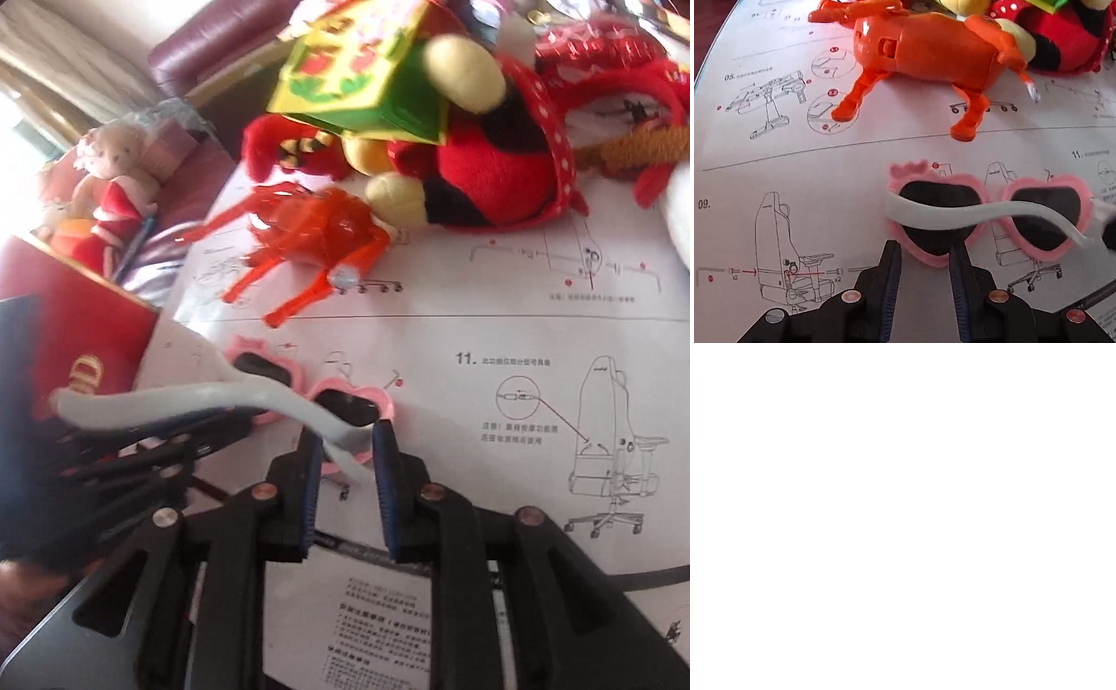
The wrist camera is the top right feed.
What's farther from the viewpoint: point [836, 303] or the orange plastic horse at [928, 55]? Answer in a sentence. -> Ranking point [836, 303] and the orange plastic horse at [928, 55] by depth, the farther comes out as the orange plastic horse at [928, 55].
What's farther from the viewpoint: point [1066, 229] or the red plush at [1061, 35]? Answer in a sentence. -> Ranking point [1066, 229] and the red plush at [1061, 35] by depth, the farther comes out as the red plush at [1061, 35].
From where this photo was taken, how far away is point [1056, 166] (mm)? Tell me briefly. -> The depth of point [1056, 166] is 157 mm.
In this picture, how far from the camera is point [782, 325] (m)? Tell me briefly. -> Measured from the camera, point [782, 325] is 0.062 m away.
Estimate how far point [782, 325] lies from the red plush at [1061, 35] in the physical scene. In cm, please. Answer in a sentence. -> Measured in 3D, the distance from the red plush at [1061, 35] to point [782, 325] is 24.3 cm.
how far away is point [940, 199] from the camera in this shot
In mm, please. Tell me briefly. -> Point [940, 199] is at a depth of 135 mm.
